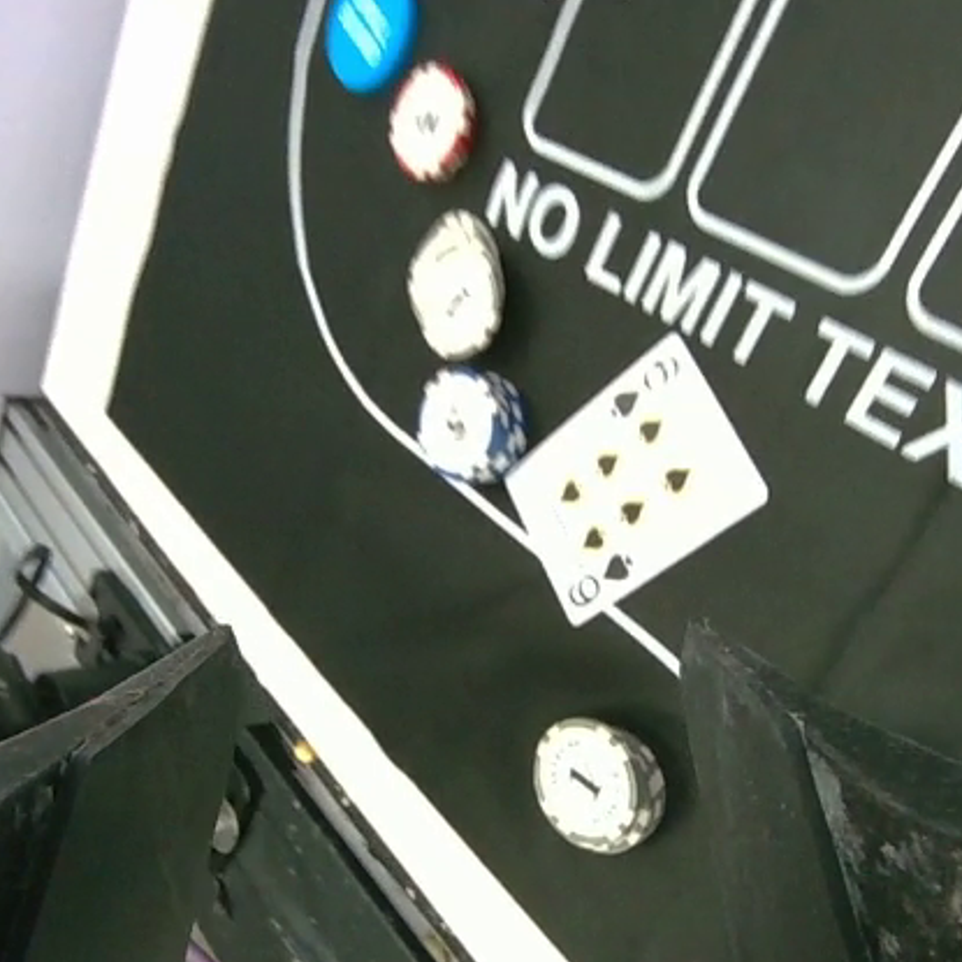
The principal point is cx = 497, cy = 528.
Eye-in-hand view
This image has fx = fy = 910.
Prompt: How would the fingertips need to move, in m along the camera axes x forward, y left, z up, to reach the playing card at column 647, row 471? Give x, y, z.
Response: (0.153, -0.056, 0.039)

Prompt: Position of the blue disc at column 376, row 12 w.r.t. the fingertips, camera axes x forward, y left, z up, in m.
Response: (0.229, 0.045, 0.236)

